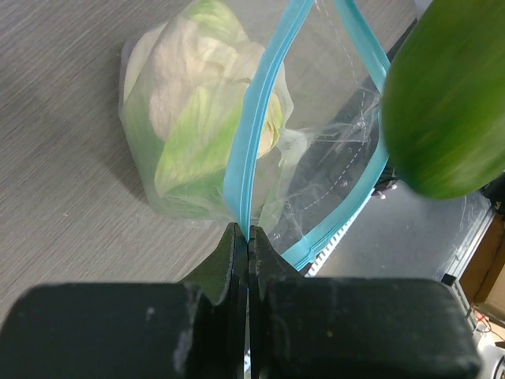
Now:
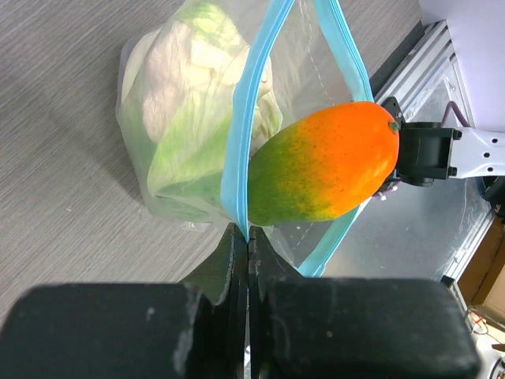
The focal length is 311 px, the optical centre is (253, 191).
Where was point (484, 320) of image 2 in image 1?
[486, 317]
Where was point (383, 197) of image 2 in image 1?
[383, 196]
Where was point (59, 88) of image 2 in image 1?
[53, 92]
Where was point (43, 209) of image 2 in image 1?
[39, 215]
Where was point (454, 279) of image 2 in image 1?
[456, 277]
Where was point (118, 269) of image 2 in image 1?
[117, 274]
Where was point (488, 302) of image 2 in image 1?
[490, 300]
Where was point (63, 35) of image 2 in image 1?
[56, 39]
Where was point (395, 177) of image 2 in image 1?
[394, 175]
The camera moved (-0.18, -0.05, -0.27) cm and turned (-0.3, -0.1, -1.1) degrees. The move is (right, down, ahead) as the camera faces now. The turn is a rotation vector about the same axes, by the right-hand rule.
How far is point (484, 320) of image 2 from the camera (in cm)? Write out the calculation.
In image 1: (486, 317)
Lens distortion: small
With the camera's turn undone = (486, 317) rotated by (0.3, 0.1, 1.1) degrees = (484, 320)
Parallax in x = 484 - 484 = 0 px, too small to triangulate
Depth by eye ≈ 111.2 cm
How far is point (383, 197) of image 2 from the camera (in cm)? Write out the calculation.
In image 1: (383, 196)
Lens distortion: small
With the camera's turn undone = (383, 196) rotated by (0.3, 0.1, 1.1) degrees = (384, 197)
Parallax in x = 384 - 383 = 1 px, too small to triangulate
Depth by eye ≈ 58.2 cm
